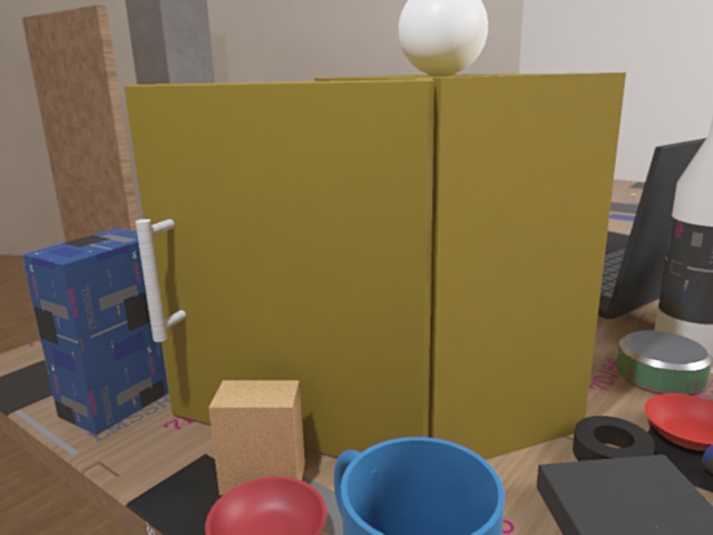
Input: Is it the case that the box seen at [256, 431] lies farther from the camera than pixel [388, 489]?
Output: yes
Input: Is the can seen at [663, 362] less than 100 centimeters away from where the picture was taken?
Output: yes
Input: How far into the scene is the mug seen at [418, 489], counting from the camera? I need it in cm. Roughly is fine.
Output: 37 centimeters
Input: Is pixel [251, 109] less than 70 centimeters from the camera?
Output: yes
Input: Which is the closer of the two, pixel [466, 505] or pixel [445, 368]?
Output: pixel [466, 505]
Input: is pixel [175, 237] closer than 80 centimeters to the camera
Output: yes
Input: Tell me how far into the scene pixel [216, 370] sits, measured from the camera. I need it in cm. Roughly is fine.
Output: 52 centimeters
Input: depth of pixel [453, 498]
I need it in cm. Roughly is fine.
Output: 36 centimeters
